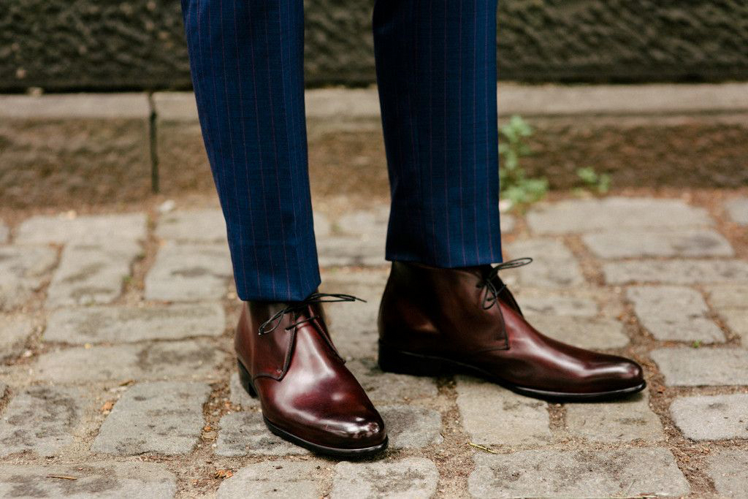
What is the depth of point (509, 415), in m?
2.05
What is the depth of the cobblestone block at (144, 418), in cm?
204.4
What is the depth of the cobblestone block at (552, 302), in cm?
234.9
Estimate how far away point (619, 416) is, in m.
2.03
